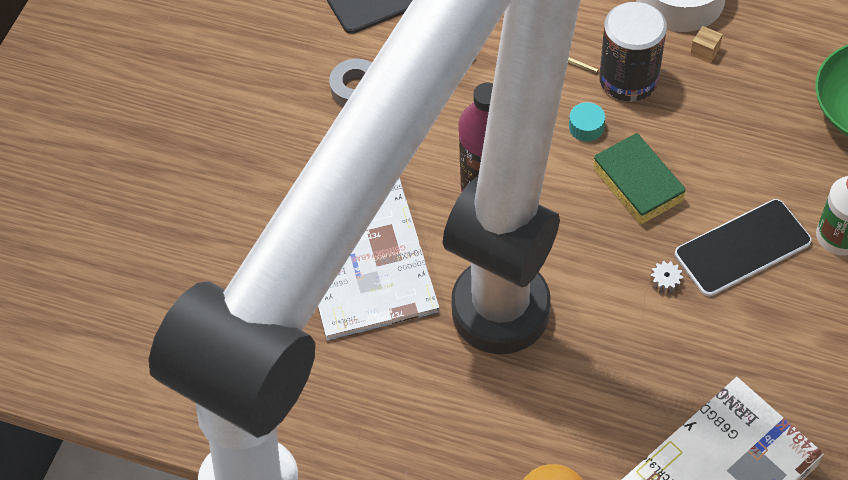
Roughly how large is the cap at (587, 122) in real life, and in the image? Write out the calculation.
Actual size ~ 4.9 cm
Edge pixels: (587, 102), (587, 141)
Size in the image = 141 - 102 = 39 px
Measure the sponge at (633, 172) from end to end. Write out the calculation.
Actual size ~ 10.2 cm
Edge pixels: (612, 146), (665, 210)
Size in the image = sqrt((665 - 612)**2 + (210 - 146)**2) = 83 px
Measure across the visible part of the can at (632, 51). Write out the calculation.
Actual size ~ 7.2 cm
Edge pixels: (602, 48), (662, 54)
Size in the image = sqrt((662 - 602)**2 + (54 - 48)**2) = 60 px
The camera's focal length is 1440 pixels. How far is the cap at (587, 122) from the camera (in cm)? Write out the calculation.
Depth = focal length * actual size / size in the image = 1440 * 4.9 / 39 = 180.9 cm
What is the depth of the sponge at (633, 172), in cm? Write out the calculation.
Depth = focal length * actual size / size in the image = 1440 * 10.2 / 83 = 177.0 cm
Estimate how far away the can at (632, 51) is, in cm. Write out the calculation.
Depth = focal length * actual size / size in the image = 1440 * 7.2 / 60 = 172.8 cm
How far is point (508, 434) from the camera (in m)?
1.571
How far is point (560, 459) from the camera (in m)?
1.553
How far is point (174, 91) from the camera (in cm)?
183.8
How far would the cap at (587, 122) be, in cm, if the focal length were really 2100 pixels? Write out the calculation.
Depth = focal length * actual size / size in the image = 2100 * 4.9 / 39 = 263.8 cm
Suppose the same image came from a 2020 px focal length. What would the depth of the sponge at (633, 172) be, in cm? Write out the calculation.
Depth = focal length * actual size / size in the image = 2020 * 10.2 / 83 = 248.2 cm
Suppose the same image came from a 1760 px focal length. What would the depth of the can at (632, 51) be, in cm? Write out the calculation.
Depth = focal length * actual size / size in the image = 1760 * 7.2 / 60 = 211.2 cm
